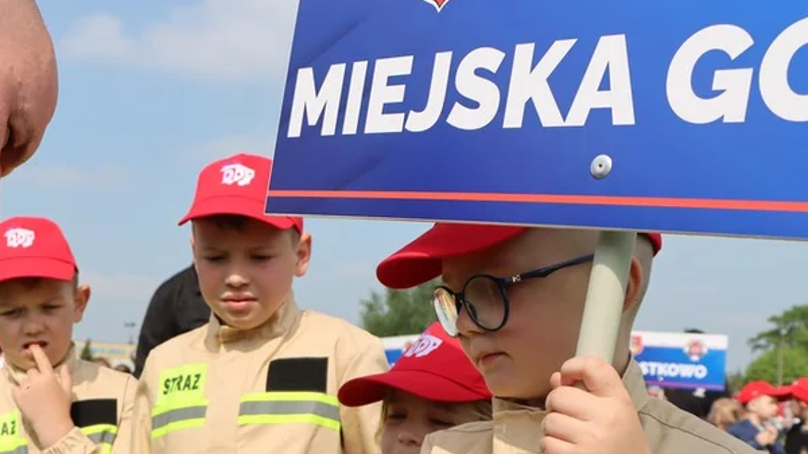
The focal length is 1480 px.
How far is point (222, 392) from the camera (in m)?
1.995
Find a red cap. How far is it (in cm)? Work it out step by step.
Position in the image: (451, 245)
Opposite edges: (379, 266), (660, 236)
Apparent size = √((660 − 379)² + (266 − 236)²) = 283 px
True size ≈ 26.6 cm
Distance = focal length × true size / apparent size = 1480 × 26.6 / 283 = 139.1 cm
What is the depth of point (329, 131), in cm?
125.3
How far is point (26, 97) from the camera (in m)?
1.071
